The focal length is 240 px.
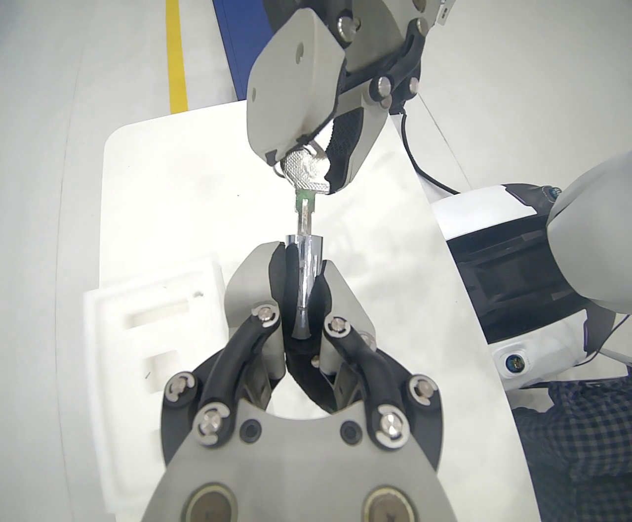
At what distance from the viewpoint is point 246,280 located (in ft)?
0.340

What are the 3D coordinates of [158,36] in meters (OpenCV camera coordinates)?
(-0.985, -1.556, 1.475)

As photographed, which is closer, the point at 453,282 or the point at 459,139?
the point at 453,282

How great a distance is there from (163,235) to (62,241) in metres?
1.096

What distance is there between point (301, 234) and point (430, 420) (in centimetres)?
8.3

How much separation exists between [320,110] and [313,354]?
9.8 cm

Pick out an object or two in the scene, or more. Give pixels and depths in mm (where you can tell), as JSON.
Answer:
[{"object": "key", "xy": [307, 173]}, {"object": "white foam tray", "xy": [149, 317], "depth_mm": 345}, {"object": "lock", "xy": [307, 269], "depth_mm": 107}]

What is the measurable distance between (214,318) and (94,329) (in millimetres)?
179

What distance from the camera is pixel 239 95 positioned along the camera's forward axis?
1020mm

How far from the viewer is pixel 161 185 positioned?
441mm

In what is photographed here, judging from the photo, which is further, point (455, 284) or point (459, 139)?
point (459, 139)

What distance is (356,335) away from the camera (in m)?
0.081

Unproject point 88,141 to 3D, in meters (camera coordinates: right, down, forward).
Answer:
(-1.185, -0.686, 1.222)

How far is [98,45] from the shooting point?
1.477m

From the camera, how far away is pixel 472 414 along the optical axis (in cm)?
32.7

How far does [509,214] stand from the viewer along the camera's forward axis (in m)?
0.702

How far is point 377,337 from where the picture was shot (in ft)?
1.189

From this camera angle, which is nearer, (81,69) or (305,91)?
(305,91)
